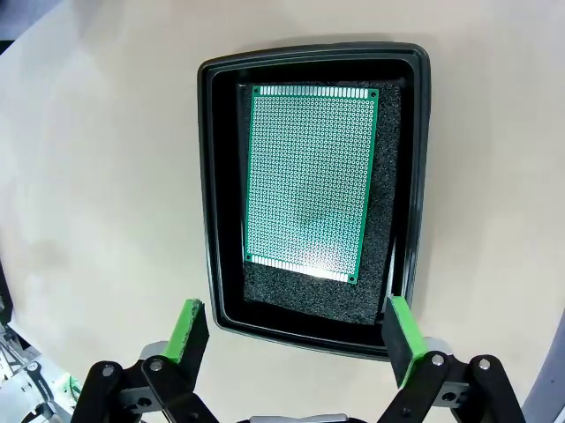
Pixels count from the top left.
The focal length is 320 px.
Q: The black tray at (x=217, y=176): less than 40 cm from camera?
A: yes
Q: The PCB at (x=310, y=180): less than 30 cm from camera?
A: yes
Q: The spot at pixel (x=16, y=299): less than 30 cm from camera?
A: no
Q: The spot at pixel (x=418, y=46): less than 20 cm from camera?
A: yes
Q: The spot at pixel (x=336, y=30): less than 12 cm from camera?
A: no
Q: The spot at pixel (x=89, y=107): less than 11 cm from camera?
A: no
